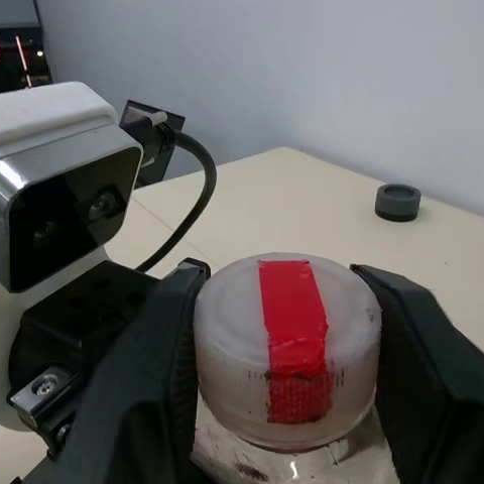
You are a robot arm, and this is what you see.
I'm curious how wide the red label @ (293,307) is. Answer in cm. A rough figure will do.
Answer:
The red label @ (293,307): about 1 cm.
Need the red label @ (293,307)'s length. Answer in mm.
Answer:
About 32 mm, I think.
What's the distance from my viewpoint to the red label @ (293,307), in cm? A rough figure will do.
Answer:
It's 8 cm away.
